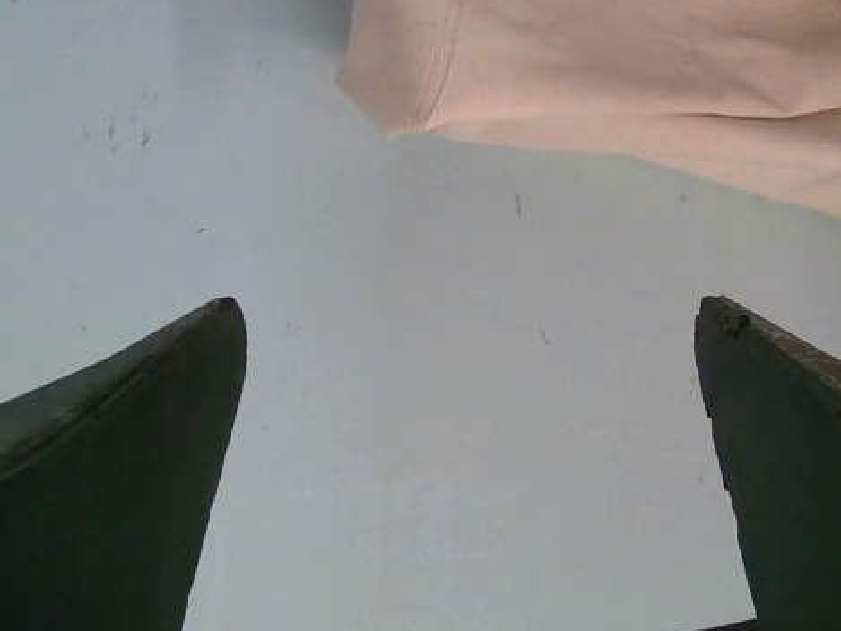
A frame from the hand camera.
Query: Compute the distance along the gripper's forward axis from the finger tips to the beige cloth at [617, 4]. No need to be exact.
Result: In the pointing direction, the distance still to close between the jaws and the beige cloth at [617, 4] is 22 cm.
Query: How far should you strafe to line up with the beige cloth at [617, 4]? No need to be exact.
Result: In the left-right direction, the beige cloth at [617, 4] is displaced from the claw by 7 cm to the right.
